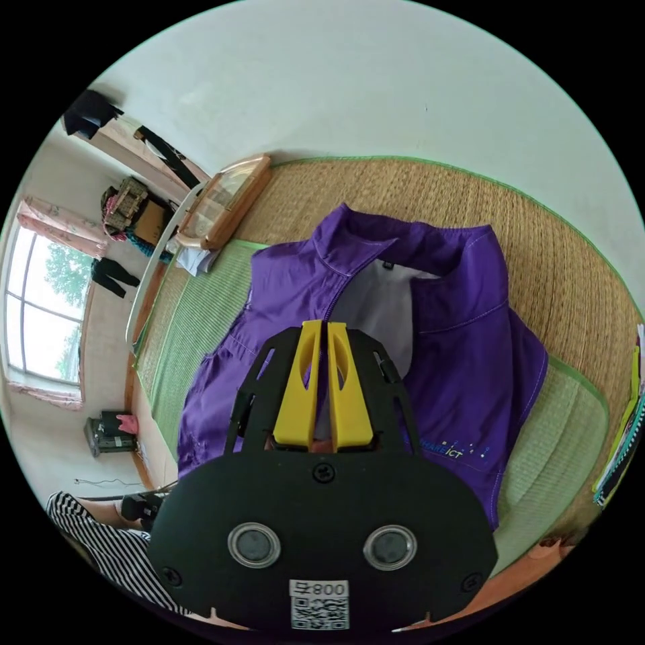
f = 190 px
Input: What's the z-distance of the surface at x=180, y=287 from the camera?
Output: 573 mm
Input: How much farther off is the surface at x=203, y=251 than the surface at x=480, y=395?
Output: 328 mm
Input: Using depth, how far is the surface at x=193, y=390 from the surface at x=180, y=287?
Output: 411 mm
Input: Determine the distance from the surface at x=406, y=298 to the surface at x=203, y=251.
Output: 584 mm
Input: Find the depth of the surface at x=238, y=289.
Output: 419 mm
